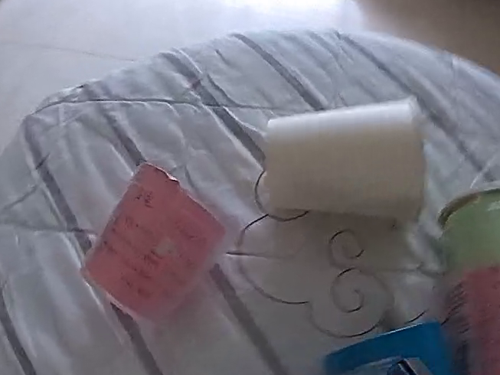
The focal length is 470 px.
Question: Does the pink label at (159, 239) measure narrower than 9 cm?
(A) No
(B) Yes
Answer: (B)

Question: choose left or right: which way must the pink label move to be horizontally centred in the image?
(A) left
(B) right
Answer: (B)

